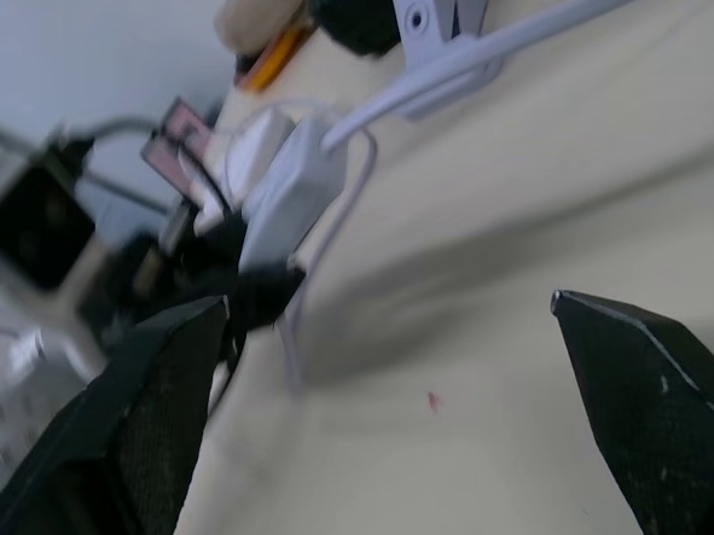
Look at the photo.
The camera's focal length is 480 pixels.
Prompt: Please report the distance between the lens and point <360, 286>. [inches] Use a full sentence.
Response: Looking through the camera, point <360, 286> is about 10 inches away.

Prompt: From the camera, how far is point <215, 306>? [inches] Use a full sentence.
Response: The depth of point <215, 306> is 4 inches.

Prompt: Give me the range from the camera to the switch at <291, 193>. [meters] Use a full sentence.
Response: The distance from the camera to the switch at <291, 193> is 0.16 meters.

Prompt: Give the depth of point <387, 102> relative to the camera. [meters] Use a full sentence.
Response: The range from the camera to point <387, 102> is 0.15 meters.

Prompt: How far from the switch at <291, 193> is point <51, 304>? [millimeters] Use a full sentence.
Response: The real-world distance between point <51, 304> and the switch at <291, 193> is approximately 112 millimeters.

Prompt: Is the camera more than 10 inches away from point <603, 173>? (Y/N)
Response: N

